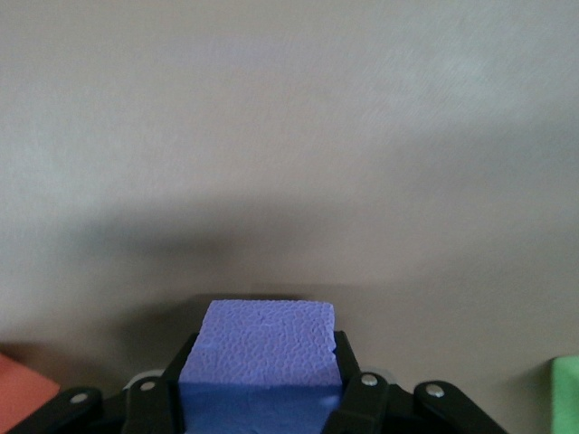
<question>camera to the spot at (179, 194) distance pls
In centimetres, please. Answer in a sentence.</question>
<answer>In this image, the depth of the spot at (179, 194) is roughly 19.2 centimetres.</answer>
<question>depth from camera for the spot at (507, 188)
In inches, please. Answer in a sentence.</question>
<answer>The depth of the spot at (507, 188) is 7.2 inches.</answer>
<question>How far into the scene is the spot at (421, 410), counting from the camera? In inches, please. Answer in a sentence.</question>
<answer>The spot at (421, 410) sits 4.0 inches from the camera.</answer>
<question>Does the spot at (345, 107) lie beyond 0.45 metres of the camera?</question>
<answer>no</answer>
